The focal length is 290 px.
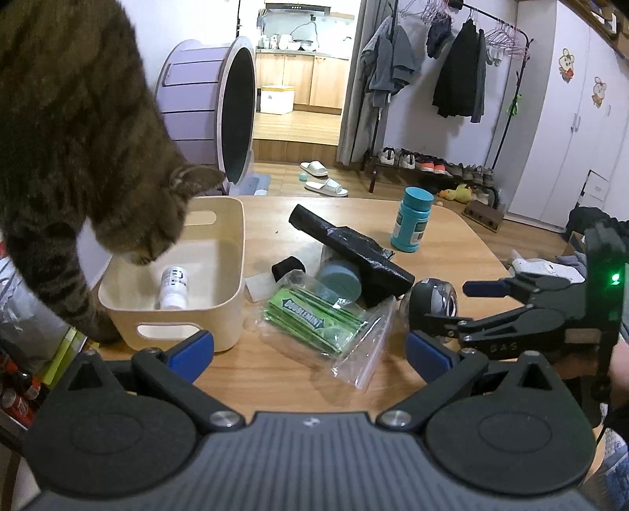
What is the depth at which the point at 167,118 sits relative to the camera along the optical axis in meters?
0.928

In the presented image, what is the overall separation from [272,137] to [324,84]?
4.944 ft

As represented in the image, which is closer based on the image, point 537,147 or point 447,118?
point 537,147

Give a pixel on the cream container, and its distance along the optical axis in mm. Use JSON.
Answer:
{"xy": [172, 311], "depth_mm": 215}

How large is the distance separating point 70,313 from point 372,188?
1829 millimetres

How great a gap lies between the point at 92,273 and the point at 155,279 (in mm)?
785

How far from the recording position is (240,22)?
73.49 inches

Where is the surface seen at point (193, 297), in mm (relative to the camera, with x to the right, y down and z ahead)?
(-135, 36, 319)

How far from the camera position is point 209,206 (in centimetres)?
36.8

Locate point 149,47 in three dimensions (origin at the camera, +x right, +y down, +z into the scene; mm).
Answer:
(-687, -930, 847)

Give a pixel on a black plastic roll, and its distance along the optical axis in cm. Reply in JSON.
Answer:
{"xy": [349, 247], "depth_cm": 30.4}

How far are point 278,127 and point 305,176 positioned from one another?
2.840 ft

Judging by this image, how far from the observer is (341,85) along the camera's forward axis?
9.691 ft

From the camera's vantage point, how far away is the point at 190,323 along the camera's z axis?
0.746 feet

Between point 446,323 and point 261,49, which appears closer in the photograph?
point 446,323

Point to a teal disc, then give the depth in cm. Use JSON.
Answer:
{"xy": [339, 282], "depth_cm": 31.1}

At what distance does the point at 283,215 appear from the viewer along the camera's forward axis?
1.582 feet

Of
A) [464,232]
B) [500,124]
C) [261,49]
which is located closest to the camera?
[464,232]

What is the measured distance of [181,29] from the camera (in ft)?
3.394

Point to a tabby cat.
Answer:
(78,157)

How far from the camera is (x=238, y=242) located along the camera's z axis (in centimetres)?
38.8
